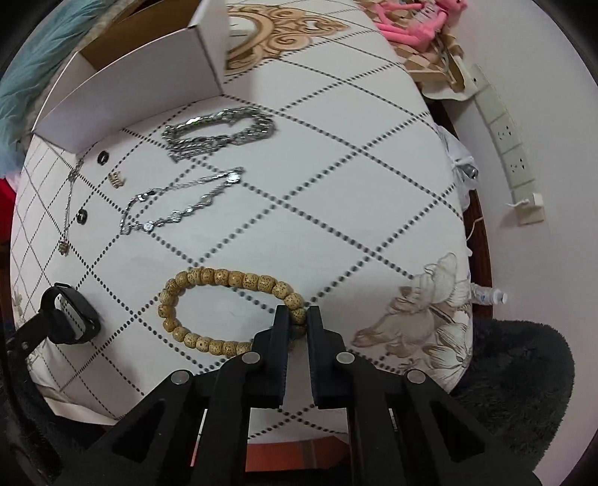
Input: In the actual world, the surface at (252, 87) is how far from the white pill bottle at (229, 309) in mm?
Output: no white pill bottle in view
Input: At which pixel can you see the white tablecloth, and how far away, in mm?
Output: (336, 194), 135 millimetres
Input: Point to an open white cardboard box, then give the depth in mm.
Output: (138, 86), 103 millimetres
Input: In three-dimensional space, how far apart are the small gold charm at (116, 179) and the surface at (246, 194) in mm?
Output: 117
